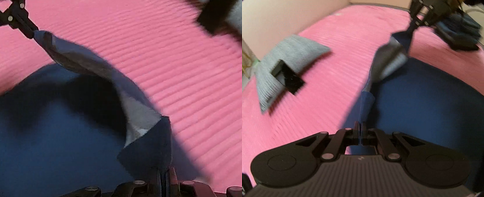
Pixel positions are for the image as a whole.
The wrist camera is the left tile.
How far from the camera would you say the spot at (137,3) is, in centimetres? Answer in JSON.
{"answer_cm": 60.1}
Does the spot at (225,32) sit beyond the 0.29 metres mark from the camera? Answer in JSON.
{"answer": true}
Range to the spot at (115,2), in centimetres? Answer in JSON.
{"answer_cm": 60.7}
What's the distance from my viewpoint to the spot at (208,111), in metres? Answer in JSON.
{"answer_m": 0.380}
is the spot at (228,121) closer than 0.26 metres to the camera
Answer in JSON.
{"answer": false}
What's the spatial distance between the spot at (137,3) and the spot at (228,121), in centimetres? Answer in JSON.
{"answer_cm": 42.9}
